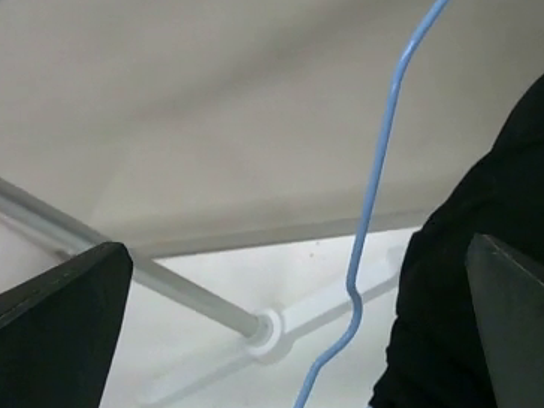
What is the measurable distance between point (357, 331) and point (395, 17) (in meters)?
0.331

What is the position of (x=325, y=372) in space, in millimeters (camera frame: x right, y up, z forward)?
(56, -176, 622)

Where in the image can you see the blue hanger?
(389, 118)

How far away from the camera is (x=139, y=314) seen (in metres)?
0.849

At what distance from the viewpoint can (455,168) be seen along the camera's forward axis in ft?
1.917

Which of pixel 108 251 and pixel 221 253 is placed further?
pixel 221 253

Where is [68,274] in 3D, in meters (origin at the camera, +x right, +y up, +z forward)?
(-0.040, -0.014, 0.121)

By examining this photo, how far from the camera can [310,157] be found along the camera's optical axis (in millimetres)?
634

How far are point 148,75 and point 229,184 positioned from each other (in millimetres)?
188

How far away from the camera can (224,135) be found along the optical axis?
639mm

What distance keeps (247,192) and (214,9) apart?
0.927 feet

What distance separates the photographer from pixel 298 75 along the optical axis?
1.730 ft

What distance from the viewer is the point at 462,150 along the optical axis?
557 millimetres

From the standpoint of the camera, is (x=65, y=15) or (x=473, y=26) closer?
(x=473, y=26)

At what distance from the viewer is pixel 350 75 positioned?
51.0 cm

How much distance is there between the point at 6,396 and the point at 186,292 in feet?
1.573

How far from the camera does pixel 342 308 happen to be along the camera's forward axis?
2.099 ft

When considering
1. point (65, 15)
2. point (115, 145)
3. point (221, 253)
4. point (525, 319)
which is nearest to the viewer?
point (525, 319)
